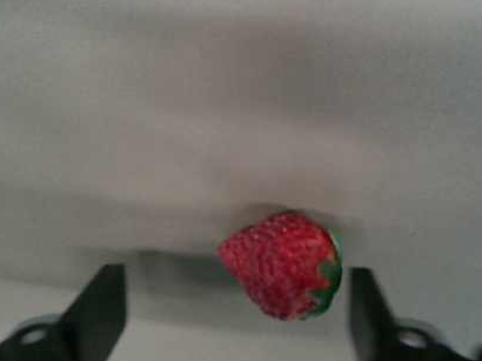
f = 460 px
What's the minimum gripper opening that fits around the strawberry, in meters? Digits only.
0.032
